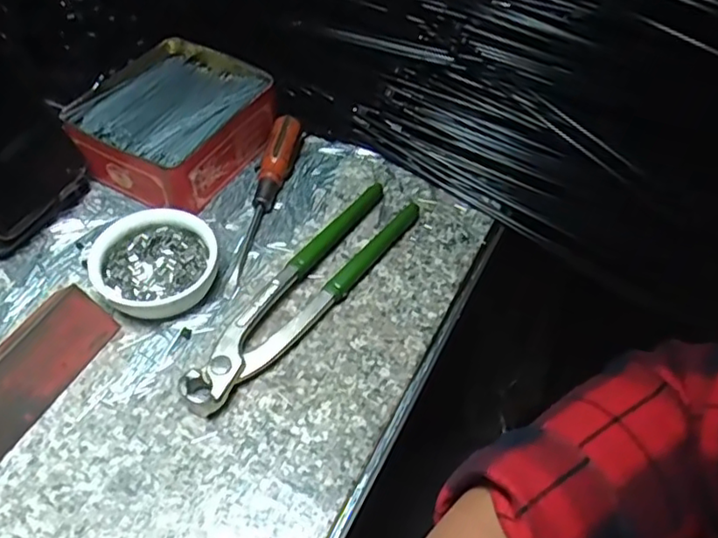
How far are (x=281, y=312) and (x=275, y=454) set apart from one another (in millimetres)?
92

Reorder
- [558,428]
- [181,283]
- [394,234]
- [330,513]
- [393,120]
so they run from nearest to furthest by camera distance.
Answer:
[558,428] < [330,513] < [181,283] < [394,234] < [393,120]

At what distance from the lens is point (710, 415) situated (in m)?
0.27

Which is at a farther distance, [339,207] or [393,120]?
[393,120]

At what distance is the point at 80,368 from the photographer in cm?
35.5

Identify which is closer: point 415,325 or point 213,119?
point 415,325

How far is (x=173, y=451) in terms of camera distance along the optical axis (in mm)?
326

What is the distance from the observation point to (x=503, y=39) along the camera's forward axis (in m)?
0.50

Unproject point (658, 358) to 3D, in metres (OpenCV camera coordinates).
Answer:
(0.152, 0.045, 0.309)

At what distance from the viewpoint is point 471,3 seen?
0.50m

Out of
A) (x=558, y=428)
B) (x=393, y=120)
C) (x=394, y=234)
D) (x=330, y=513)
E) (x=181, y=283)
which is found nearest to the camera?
(x=558, y=428)

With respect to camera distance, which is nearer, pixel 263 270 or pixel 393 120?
pixel 263 270

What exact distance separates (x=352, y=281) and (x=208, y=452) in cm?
13.3

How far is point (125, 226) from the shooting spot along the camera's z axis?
1.288 ft

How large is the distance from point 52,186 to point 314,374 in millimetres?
243

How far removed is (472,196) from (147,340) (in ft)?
0.80

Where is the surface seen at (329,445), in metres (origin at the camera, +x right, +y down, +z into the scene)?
(-0.016, 0.094, 0.331)

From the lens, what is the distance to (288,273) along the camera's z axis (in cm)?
38.6

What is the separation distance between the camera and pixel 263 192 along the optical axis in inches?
16.93

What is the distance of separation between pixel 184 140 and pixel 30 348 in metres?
0.17

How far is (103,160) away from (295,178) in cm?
12.8

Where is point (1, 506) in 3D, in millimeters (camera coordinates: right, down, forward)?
(-172, 115, 306)

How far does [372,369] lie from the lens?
0.36 metres
